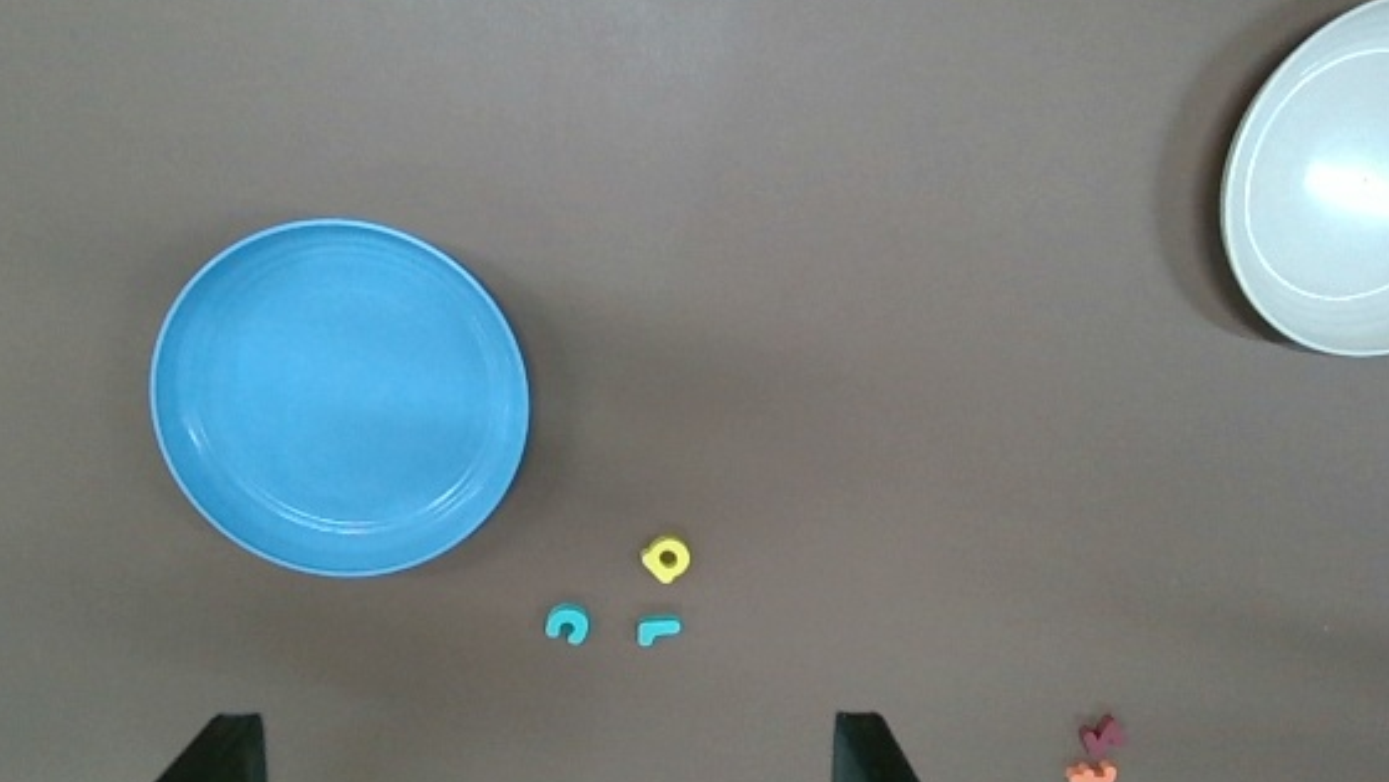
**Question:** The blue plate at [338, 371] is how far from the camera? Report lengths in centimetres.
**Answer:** Approx. 52.6 centimetres

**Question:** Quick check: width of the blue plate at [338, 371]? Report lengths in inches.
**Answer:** Approx. 7.8 inches

